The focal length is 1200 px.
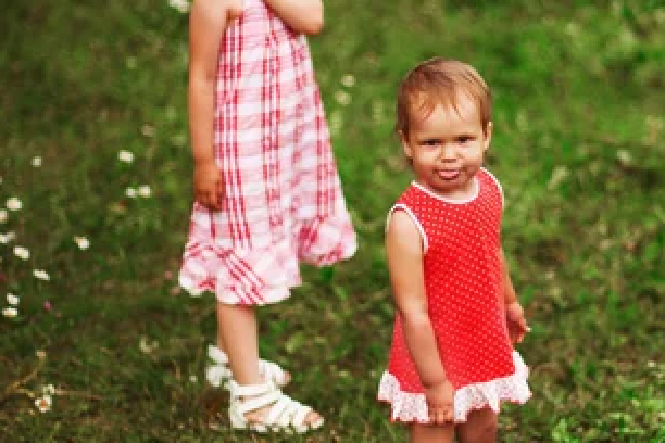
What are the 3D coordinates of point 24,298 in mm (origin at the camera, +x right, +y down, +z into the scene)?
(-1248, 313, 5066)

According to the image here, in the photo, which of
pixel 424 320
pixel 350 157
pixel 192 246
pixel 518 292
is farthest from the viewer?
pixel 350 157

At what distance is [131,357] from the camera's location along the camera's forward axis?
191 inches

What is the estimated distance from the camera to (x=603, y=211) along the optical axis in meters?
5.68

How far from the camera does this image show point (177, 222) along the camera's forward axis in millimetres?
5903

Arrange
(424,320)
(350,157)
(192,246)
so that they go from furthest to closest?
(350,157), (192,246), (424,320)

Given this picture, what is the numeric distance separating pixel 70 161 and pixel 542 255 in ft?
8.12

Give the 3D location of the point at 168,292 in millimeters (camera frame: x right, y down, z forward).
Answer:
(-709, 306, 5338)

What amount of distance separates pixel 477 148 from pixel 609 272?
2.34m

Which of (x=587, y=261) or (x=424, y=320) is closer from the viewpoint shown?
(x=424, y=320)

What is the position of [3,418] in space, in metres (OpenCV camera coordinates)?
(-1.16, 0.70, 4.43)

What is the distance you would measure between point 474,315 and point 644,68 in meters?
3.78

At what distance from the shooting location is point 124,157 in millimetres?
5565

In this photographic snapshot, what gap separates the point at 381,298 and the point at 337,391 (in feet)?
2.45

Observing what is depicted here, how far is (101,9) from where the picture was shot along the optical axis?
302 inches

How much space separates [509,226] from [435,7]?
2.48 meters

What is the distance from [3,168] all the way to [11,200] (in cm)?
99

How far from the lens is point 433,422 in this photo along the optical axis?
3207mm

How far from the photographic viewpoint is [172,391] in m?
4.61

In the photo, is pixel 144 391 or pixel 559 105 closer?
pixel 144 391

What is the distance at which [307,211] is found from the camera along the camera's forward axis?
15.0 feet

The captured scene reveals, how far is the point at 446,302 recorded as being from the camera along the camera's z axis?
3.24m
